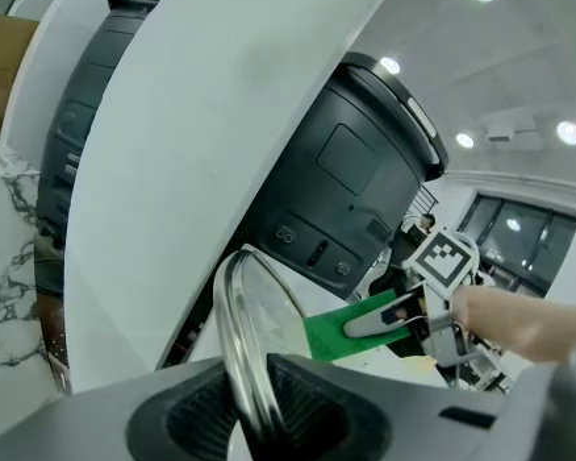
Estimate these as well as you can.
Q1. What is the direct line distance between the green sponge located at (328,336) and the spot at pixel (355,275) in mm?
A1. around 413 mm

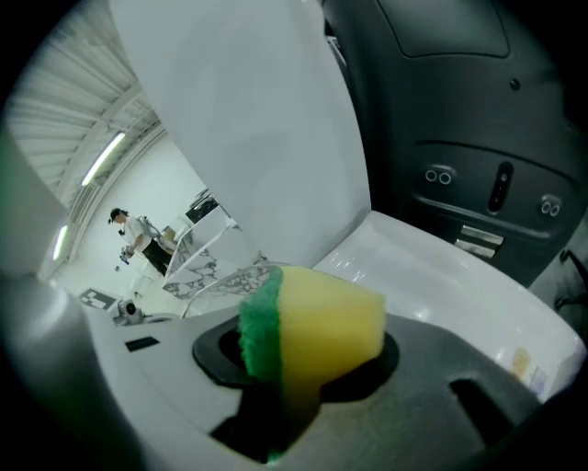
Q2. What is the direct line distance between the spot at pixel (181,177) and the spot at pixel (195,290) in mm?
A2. around 3466 mm

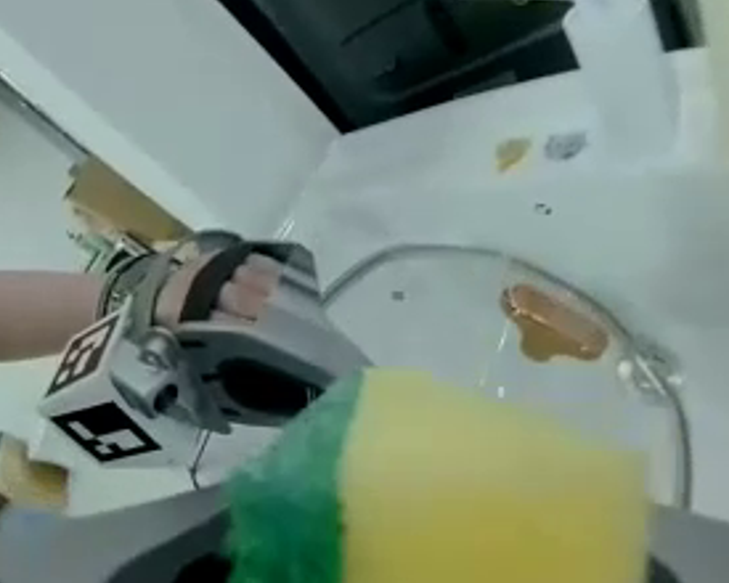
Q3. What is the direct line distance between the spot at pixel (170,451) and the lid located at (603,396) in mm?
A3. around 349 mm

